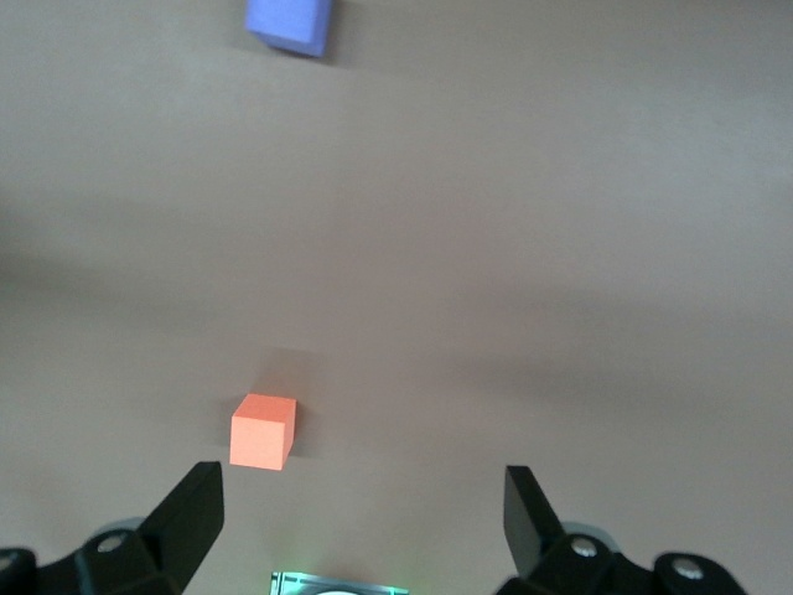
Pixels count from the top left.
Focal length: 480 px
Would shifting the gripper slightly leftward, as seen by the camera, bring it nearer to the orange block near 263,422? yes
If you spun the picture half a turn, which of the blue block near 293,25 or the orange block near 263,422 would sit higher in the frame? the orange block
